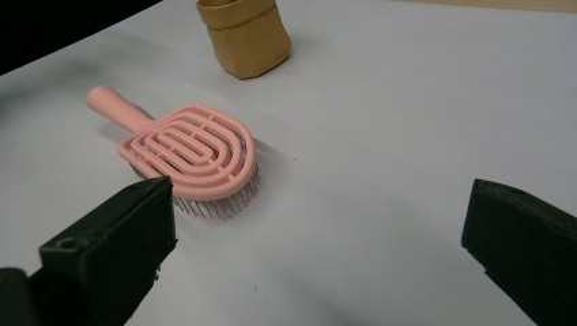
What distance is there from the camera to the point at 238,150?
0.20m

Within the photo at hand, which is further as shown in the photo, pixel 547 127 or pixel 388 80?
pixel 388 80

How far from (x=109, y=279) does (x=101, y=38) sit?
624mm

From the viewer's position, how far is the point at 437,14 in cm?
33.7

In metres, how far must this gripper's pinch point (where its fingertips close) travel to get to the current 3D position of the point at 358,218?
0.08

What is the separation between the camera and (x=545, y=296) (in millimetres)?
66

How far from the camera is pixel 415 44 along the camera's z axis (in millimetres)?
302

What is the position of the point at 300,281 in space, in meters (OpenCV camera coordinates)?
(0.007, 0.065, 0.161)

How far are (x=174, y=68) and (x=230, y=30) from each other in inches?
5.38

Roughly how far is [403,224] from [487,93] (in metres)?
0.14

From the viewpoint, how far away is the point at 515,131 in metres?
0.20

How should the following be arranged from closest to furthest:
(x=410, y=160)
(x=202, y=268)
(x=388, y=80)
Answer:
(x=202, y=268)
(x=410, y=160)
(x=388, y=80)

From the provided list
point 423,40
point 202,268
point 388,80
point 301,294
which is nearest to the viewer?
point 301,294

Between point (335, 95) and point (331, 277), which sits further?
point (335, 95)

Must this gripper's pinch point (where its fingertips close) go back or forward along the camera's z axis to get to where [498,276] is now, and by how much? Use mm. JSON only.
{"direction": "back", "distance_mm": 37}

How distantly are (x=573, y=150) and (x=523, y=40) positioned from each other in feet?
0.47

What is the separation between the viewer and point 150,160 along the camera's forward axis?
0.651 feet

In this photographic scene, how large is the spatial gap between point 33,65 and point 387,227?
0.65 meters

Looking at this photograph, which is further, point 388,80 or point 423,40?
point 423,40

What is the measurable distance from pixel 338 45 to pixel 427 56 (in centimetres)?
9.8

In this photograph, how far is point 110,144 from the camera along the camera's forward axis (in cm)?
29.2

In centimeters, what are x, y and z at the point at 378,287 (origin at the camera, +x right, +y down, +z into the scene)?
(4.6, 6.3, 15.0)

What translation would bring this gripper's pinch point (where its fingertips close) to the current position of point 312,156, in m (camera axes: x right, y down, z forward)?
(0.009, -0.011, 0.110)

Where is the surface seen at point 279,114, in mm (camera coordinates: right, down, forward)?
(-8, -43, 267)

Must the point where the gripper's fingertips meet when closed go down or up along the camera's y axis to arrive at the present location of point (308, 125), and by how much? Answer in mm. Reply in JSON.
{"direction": "up", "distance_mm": 38}

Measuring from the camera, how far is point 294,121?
25.5cm

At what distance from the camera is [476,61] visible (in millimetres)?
260
